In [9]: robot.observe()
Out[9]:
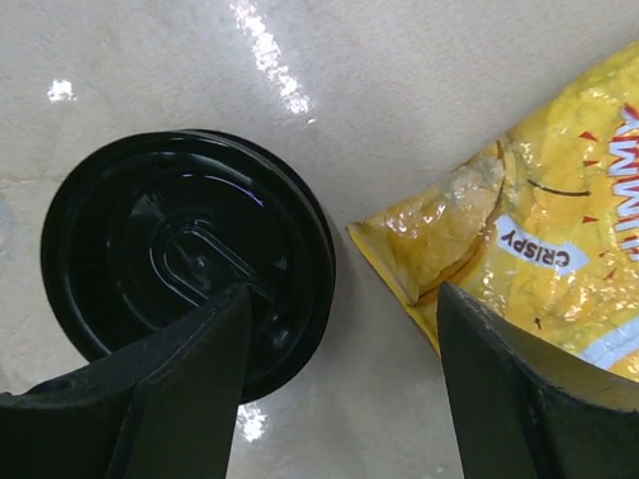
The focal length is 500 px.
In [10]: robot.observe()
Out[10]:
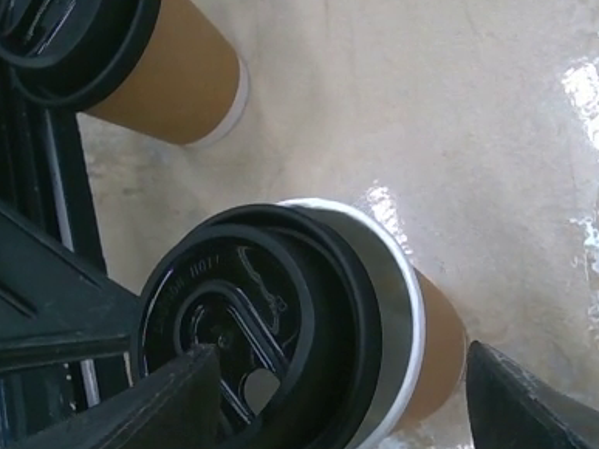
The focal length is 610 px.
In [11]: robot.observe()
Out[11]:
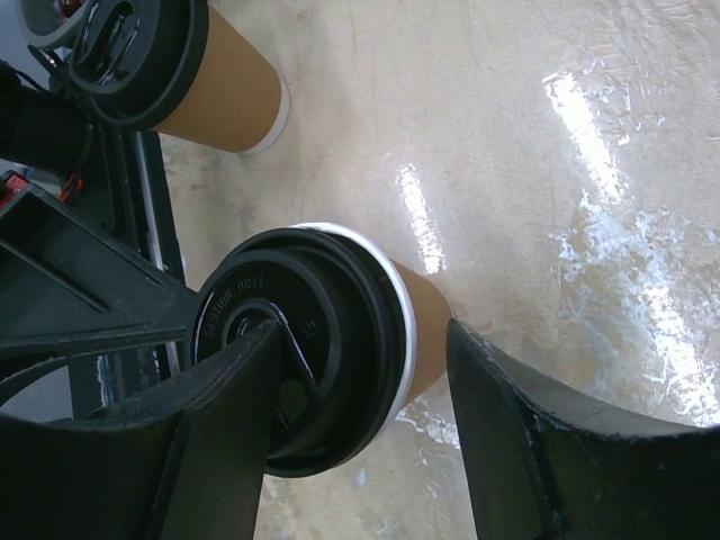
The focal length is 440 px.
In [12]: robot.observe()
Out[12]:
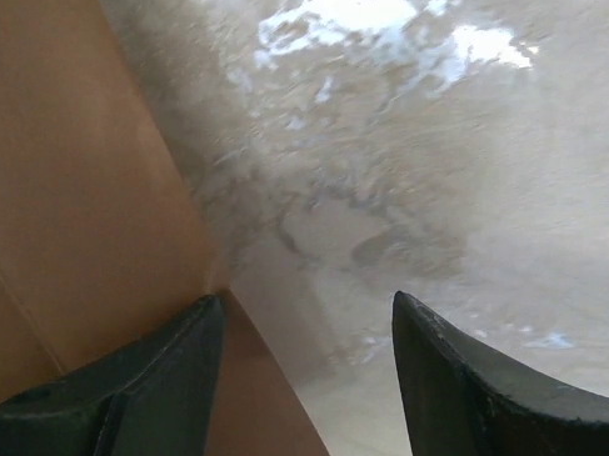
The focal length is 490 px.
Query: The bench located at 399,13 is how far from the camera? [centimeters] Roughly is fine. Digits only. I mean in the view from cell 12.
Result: 15
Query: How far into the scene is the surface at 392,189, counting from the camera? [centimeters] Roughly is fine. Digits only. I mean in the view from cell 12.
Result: 17
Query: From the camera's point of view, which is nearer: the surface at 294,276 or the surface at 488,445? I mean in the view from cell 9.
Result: surface at 488,445
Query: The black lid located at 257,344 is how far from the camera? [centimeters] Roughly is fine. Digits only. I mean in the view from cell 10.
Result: 17
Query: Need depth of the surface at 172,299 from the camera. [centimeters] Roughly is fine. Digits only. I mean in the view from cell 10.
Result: 19
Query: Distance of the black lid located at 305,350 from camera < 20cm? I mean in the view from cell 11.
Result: yes
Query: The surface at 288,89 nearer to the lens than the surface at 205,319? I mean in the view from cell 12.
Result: no
